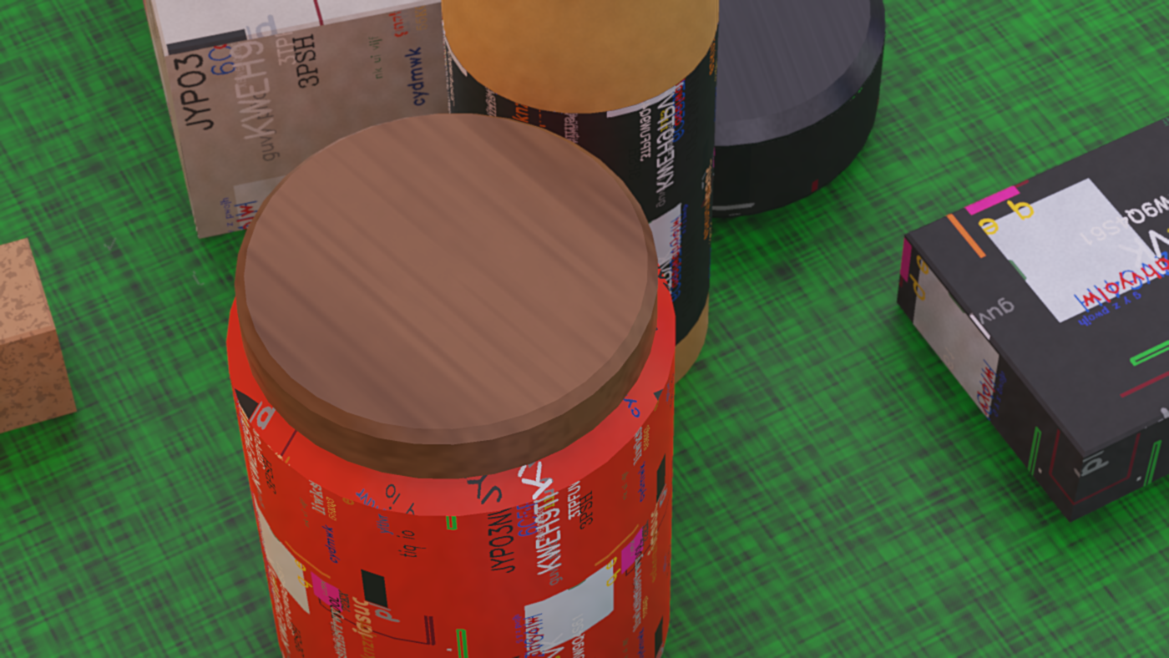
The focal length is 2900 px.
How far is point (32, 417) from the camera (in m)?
0.679
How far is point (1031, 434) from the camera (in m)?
0.660
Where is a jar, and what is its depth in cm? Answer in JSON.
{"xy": [457, 398], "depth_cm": 52.8}
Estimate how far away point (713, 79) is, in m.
0.620
